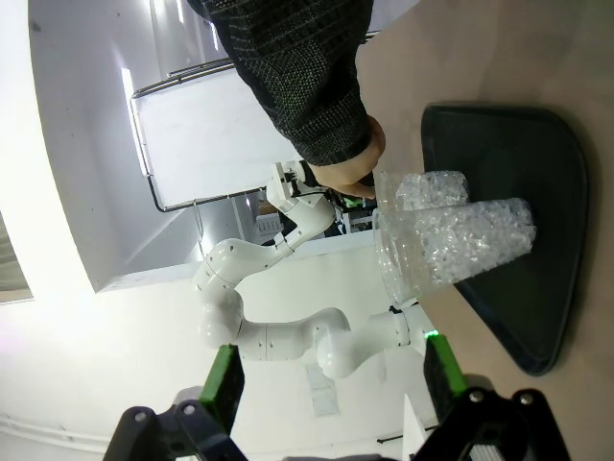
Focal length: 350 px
The spot at pixel x=99, y=400 is how far from the spot at pixel x=183, y=268, in metres? A rough figure will do. Number only.
Answer: 1.5
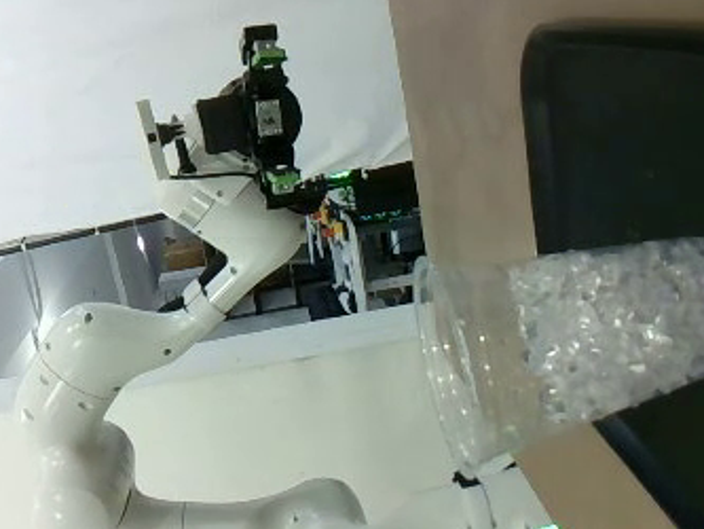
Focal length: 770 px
The spot at pixel x=313, y=51 is how far from the spot at pixel x=347, y=329, in metres? A rough figure will do. Number only.
Answer: 0.9
